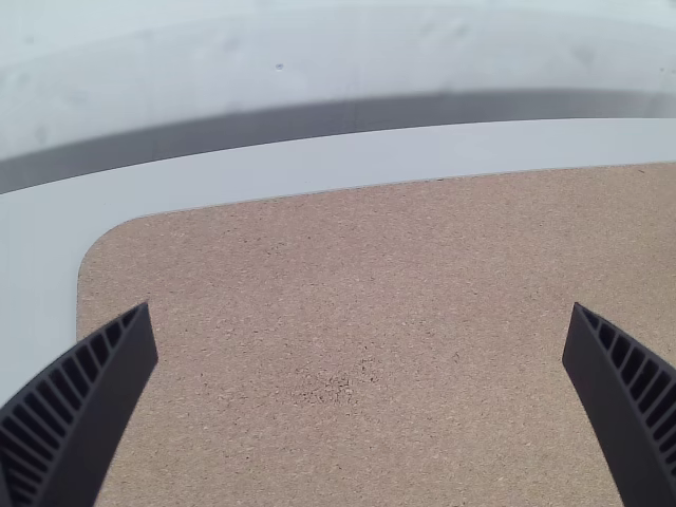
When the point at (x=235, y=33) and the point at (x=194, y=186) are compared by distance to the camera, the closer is the point at (x=194, y=186).
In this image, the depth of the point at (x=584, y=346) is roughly 119 millimeters.
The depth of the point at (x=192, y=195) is 331 millimeters.
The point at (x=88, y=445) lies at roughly 88 millimeters from the camera.
